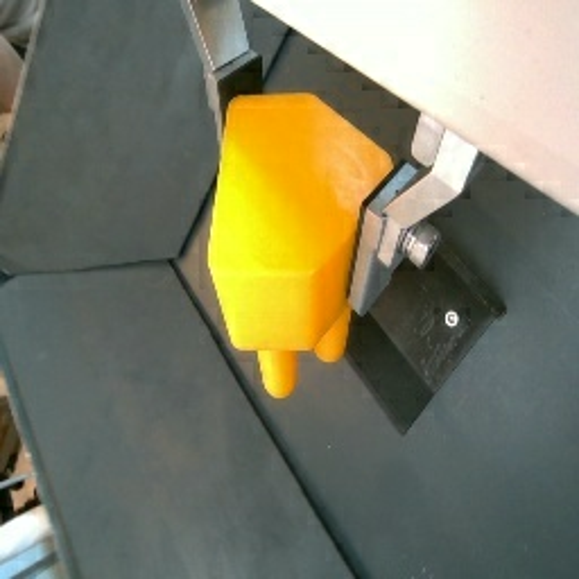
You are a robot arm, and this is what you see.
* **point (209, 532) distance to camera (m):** 0.338
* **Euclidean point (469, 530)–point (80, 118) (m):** 0.484
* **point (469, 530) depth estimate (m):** 0.287
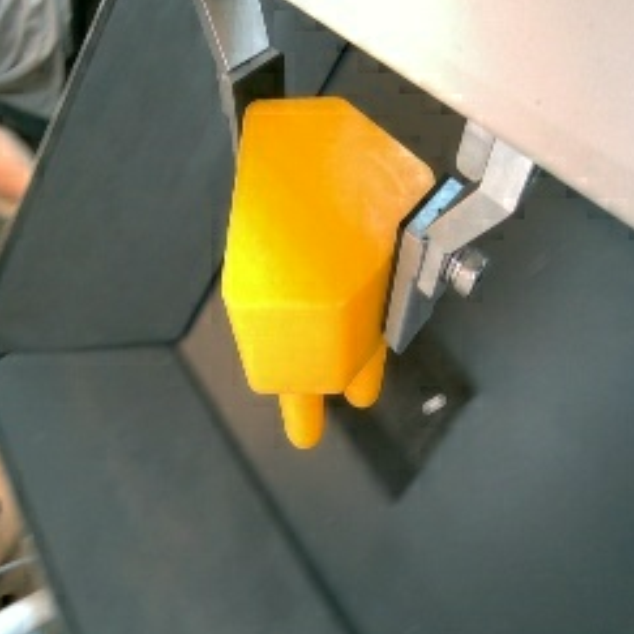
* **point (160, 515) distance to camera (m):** 0.433
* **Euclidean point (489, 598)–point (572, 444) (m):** 0.128
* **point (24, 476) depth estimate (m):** 0.428
